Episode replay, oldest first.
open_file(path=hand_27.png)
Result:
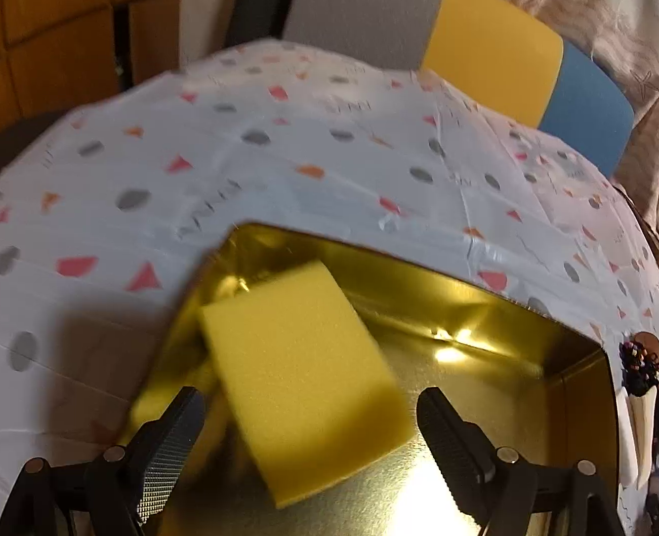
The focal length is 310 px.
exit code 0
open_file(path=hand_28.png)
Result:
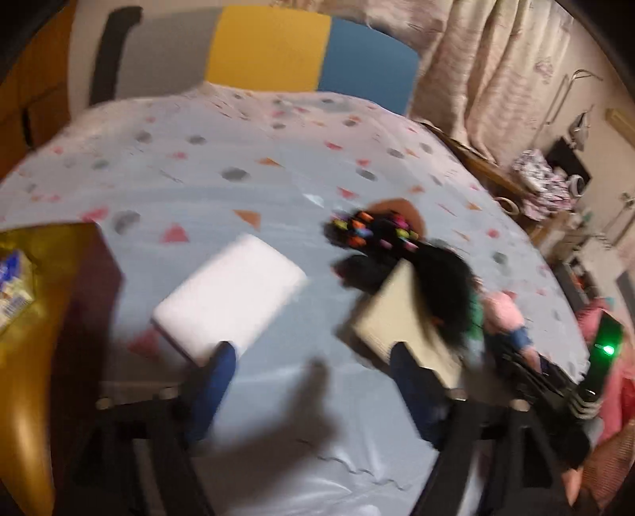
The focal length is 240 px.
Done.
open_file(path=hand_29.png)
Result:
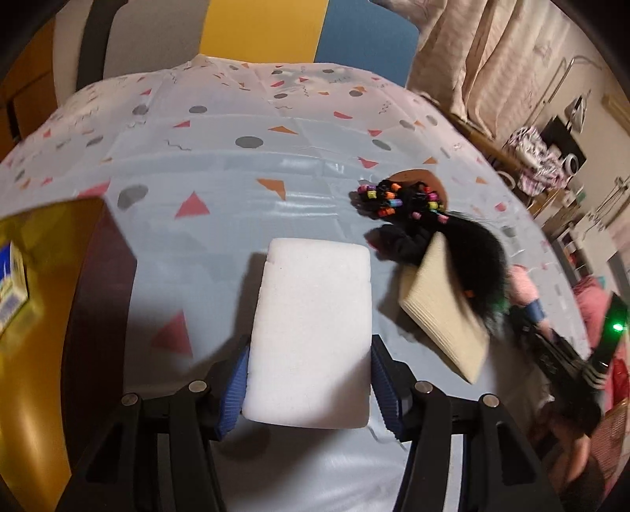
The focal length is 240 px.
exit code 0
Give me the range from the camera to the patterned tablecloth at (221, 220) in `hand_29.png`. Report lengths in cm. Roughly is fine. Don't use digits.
sixteen centimetres
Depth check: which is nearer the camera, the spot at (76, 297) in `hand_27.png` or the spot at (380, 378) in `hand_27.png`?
the spot at (380, 378) in `hand_27.png`
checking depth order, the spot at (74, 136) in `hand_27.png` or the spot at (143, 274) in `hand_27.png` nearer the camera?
the spot at (143, 274) in `hand_27.png`
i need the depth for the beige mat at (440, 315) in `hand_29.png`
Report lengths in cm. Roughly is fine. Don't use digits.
fifteen centimetres
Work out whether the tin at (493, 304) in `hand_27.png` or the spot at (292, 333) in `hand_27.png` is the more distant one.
the tin at (493, 304) in `hand_27.png`
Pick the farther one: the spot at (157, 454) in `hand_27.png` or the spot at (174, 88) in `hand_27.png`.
the spot at (174, 88) in `hand_27.png`
